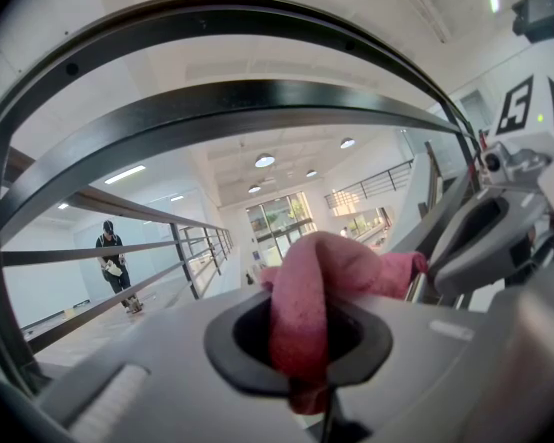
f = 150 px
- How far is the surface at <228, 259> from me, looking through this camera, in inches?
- 149.9 in
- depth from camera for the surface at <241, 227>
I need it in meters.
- 7.161 m
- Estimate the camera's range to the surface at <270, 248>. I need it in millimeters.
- 7406 mm
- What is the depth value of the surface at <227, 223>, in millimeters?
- 6967 mm
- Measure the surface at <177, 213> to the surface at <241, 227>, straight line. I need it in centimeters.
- 333.5 cm
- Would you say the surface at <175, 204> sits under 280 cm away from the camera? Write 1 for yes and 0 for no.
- 0
